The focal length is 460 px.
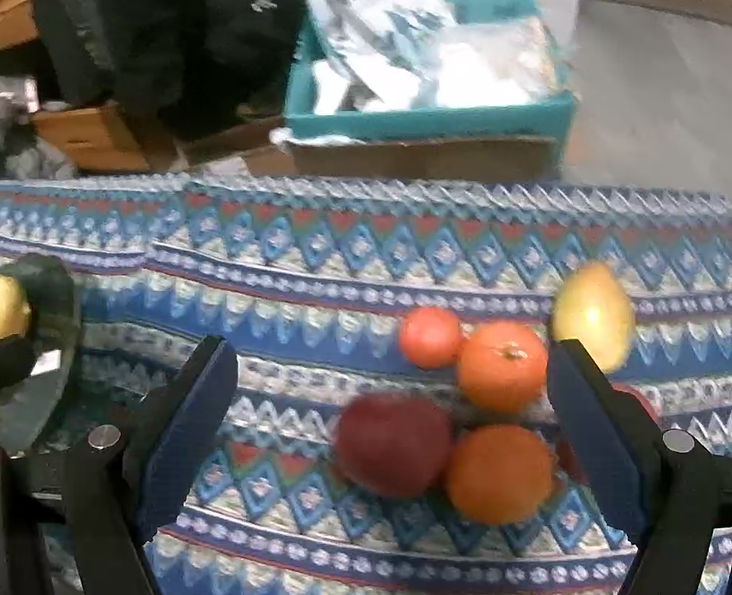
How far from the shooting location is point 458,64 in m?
0.502

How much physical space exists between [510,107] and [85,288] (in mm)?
501

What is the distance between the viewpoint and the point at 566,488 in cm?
28.2

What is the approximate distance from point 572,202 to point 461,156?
20.8 centimetres

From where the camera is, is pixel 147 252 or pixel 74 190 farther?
pixel 74 190

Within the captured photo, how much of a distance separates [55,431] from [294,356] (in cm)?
22.7

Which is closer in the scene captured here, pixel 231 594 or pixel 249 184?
pixel 231 594

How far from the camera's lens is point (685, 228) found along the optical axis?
334 millimetres

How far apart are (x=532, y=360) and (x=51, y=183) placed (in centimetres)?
56.6

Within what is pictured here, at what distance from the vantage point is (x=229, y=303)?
0.374 m

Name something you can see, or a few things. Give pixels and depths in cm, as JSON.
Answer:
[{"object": "small tomato", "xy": [428, 337], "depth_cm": 31.2}, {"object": "yellow mango", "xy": [593, 313], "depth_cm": 28.1}, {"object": "red apple", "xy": [395, 444], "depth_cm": 26.1}]

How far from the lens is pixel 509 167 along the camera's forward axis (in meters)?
0.553

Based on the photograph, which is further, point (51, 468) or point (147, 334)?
point (147, 334)

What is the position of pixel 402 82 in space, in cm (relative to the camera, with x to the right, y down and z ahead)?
(4.5, -26.8, 53.2)

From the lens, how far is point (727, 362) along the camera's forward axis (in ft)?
0.943

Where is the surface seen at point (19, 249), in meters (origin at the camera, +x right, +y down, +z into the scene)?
(-0.434, -0.040, 0.457)

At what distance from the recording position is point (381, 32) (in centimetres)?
49.0

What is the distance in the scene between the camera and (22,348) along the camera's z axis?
14.6 centimetres
